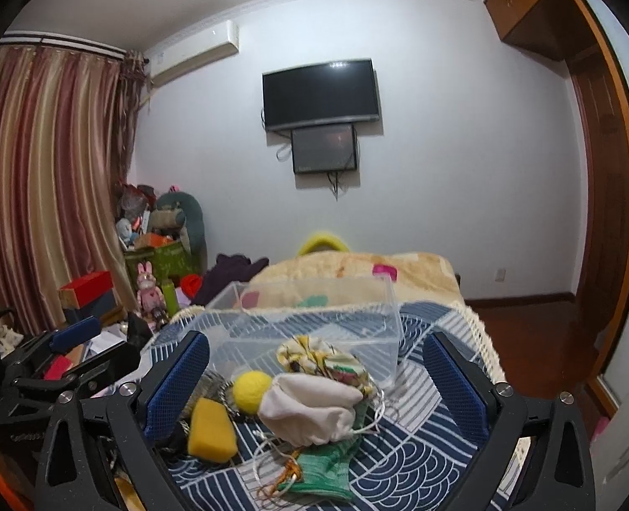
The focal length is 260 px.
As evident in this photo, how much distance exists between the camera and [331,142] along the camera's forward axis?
4.742ft

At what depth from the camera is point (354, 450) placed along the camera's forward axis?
172 mm

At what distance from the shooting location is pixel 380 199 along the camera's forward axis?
5.091 feet

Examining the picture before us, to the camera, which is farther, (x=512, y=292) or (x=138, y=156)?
(x=138, y=156)

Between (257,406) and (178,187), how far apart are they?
1989 millimetres

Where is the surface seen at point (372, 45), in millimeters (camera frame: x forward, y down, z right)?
(1267, -1399, 380)

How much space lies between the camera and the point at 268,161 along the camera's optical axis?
1624 mm

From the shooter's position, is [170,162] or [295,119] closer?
[295,119]

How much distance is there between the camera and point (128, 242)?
1.536m

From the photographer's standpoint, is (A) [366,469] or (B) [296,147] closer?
(A) [366,469]

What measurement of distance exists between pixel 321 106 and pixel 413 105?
57.8cm

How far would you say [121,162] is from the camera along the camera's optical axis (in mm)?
1631

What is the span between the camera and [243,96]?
1.522m

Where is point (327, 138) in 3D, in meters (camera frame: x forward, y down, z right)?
(1.442, -0.703, 0.076)

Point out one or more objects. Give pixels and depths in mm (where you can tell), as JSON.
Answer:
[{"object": "quilt", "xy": [405, 467], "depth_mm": 147}, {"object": "white pouch", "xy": [318, 409], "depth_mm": 162}, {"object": "patterned pouch", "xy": [322, 356], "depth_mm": 205}, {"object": "green cloth", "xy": [322, 473], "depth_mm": 141}, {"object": "clear bin", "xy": [322, 321]}]

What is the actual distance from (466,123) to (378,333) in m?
1.611

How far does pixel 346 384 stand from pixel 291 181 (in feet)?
5.149

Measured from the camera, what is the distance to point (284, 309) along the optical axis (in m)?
0.415
